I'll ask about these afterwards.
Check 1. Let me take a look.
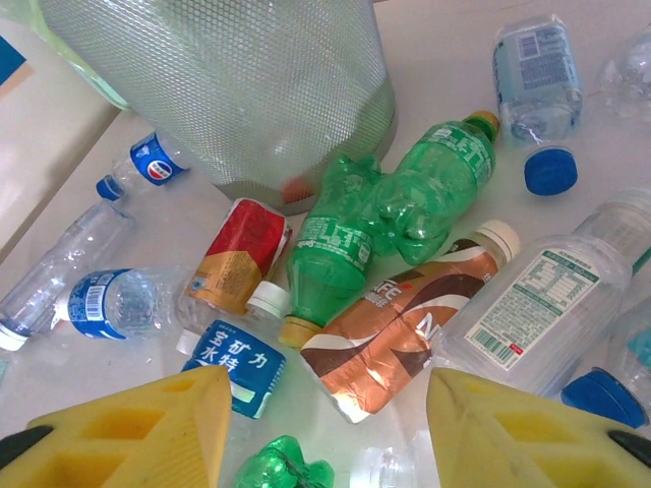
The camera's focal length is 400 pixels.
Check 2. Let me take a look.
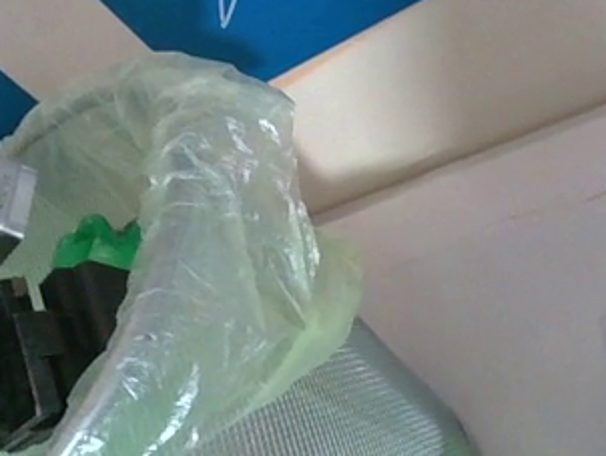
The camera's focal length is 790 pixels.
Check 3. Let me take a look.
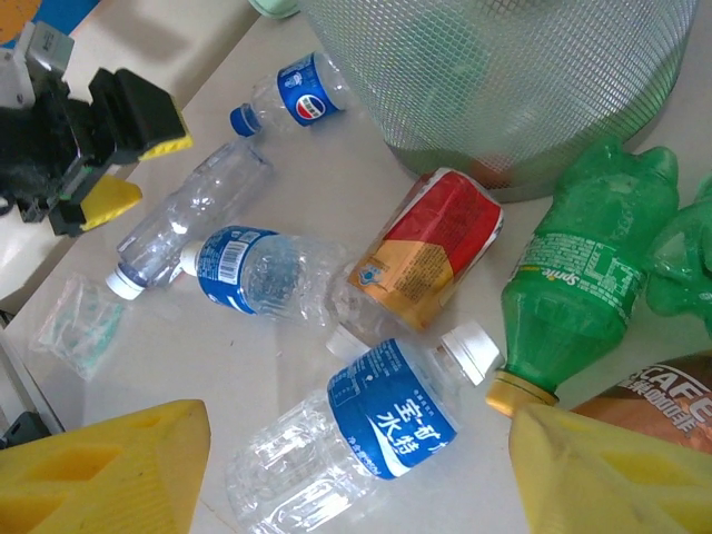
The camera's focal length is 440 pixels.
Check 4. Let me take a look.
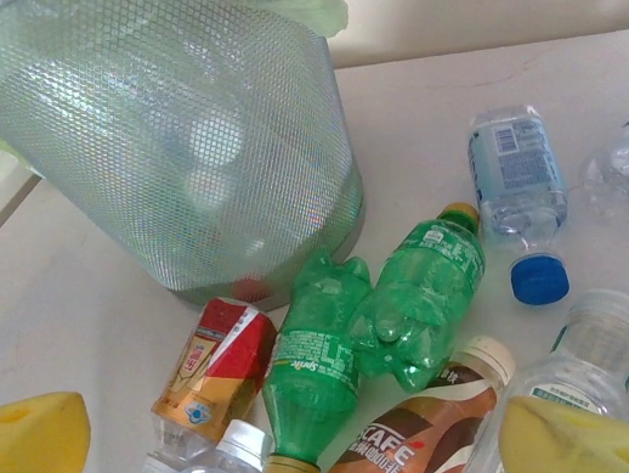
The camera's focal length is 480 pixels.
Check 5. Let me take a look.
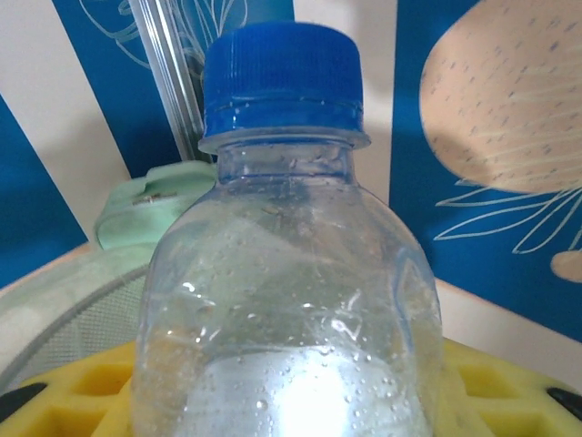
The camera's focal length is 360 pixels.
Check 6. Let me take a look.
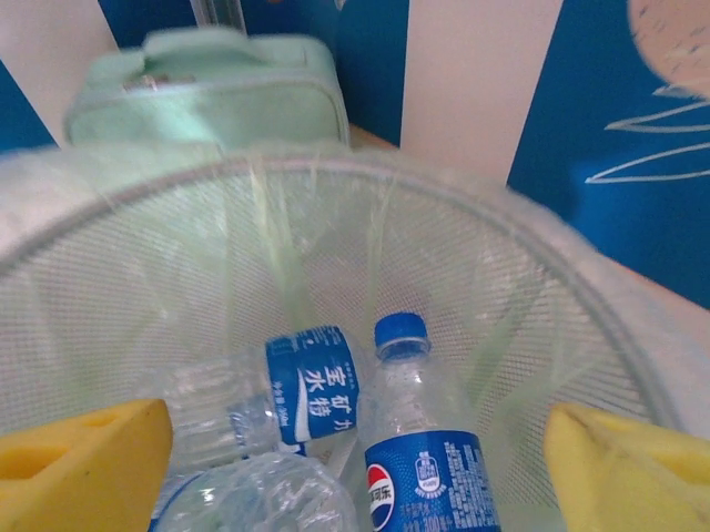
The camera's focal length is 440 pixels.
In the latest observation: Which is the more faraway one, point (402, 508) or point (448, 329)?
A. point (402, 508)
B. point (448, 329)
B.
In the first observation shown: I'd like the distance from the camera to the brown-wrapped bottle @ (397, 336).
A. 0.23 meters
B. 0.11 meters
A.
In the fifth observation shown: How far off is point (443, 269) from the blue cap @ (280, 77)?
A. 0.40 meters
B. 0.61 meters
A.
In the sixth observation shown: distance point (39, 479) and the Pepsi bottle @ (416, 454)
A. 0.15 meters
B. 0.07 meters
A.
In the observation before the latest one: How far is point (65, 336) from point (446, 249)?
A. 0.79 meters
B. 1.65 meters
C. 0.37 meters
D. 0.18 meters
C.
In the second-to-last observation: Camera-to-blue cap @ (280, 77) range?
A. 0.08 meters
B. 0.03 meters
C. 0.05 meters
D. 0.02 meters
A.
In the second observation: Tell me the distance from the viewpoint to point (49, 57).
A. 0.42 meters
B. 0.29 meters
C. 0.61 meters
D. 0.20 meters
C.
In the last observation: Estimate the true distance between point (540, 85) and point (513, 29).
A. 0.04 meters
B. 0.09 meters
A.
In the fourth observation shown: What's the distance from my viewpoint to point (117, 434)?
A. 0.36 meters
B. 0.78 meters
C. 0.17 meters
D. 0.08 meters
A.
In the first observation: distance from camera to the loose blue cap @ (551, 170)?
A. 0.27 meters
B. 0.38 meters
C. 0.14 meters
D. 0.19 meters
A.
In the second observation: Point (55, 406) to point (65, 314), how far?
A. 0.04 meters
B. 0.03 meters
A.
